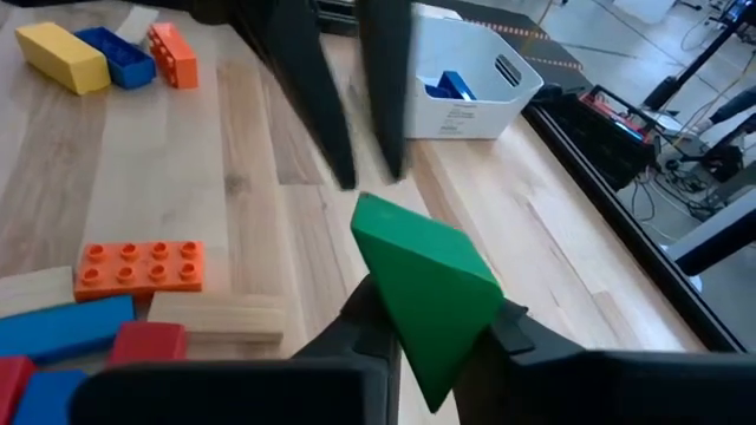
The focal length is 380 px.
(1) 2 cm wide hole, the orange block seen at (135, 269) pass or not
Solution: No.
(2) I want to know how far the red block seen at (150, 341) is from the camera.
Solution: 19.1 cm.
